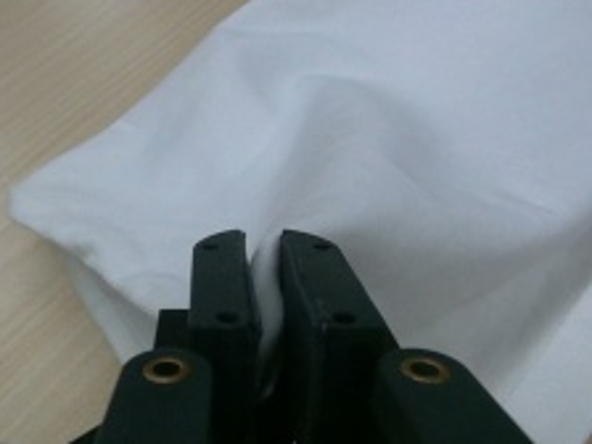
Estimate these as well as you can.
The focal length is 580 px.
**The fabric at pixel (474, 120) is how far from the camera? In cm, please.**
~20.9 centimetres

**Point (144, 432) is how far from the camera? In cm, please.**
~5.8 centimetres

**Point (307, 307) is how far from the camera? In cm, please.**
~8.4 centimetres

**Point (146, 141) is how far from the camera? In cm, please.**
~22.8 centimetres

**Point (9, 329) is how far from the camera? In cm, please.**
~18.1 centimetres

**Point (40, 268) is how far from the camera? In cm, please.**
~19.7 centimetres

